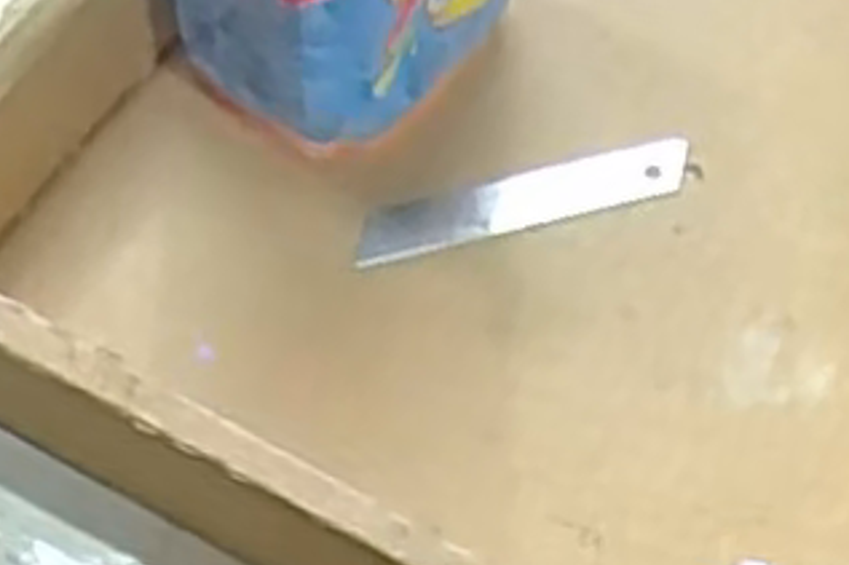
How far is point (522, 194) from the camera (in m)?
0.473
